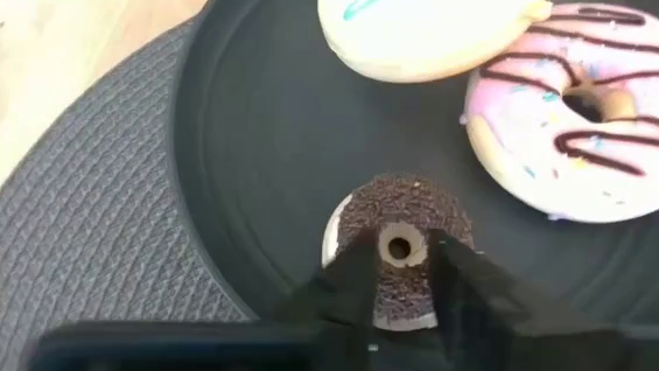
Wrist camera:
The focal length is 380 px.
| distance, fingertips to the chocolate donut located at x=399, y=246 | 0.3 centimetres. |
